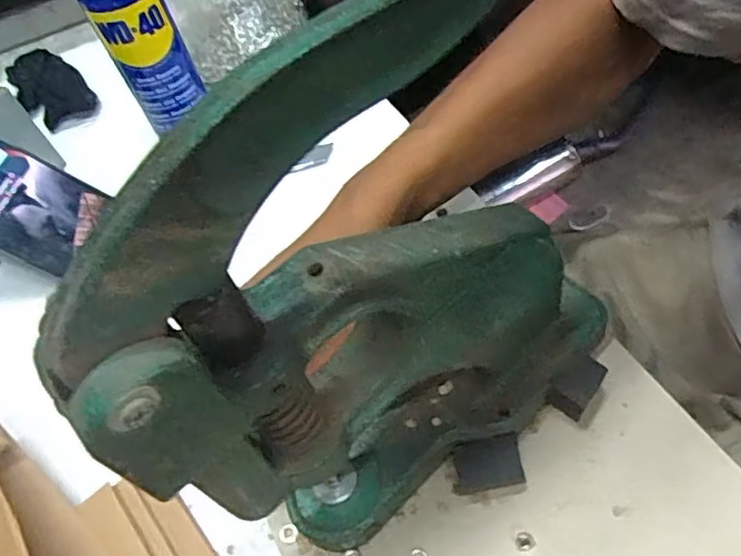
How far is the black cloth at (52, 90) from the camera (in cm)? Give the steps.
Opposite edges: (24, 53), (76, 123)
True size ≈ 7.8 cm
Apparent size = sqrt((76 - 24)^2 + (123 - 53)^2) = 87 px
Focal length ≈ 620 px
Distance from the camera = focal length * true size / apparent size = 620 * 7.8 / 87 = 55.6 cm
